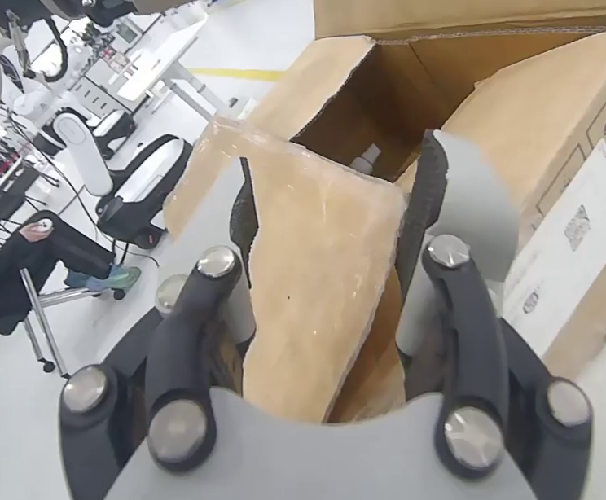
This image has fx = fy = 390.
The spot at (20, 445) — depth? 221.1 cm or so.
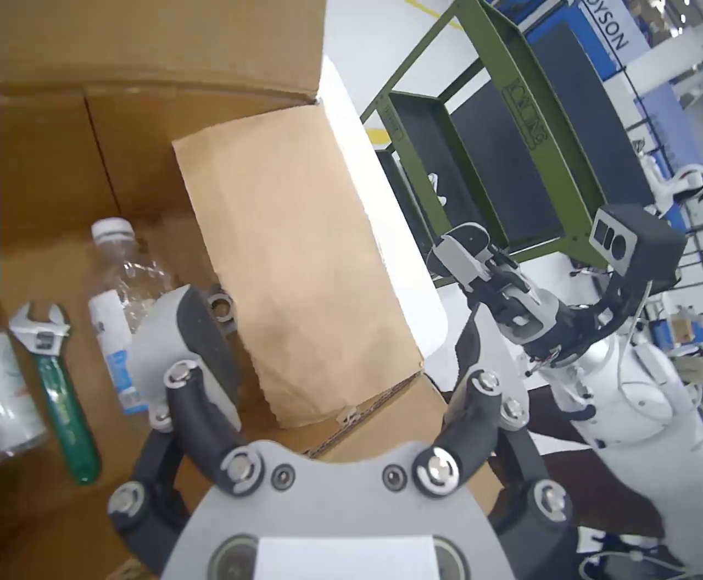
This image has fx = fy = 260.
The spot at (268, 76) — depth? 17.6 cm or so.
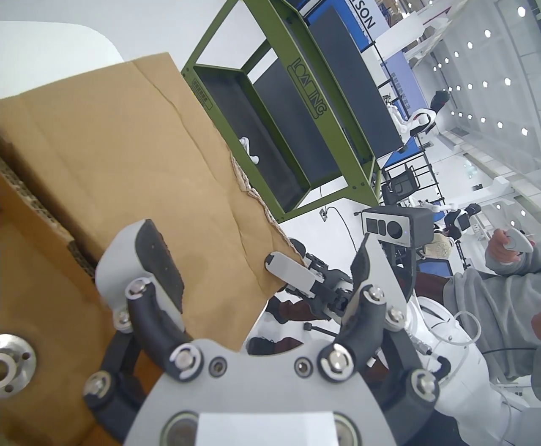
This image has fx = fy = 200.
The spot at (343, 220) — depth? 246.8 cm or so.
